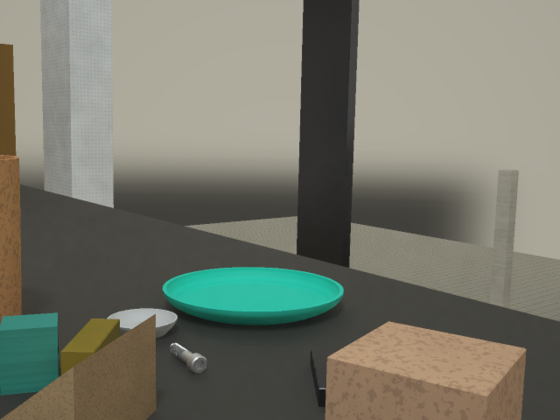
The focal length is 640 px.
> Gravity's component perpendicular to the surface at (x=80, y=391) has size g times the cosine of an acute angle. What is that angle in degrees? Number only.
90
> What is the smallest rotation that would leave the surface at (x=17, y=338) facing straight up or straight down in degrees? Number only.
90
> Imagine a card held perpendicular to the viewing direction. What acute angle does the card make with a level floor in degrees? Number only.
83
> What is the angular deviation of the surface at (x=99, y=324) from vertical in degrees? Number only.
90
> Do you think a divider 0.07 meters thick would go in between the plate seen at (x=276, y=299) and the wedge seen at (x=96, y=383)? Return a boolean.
true
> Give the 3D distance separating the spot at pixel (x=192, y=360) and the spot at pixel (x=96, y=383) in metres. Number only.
0.13
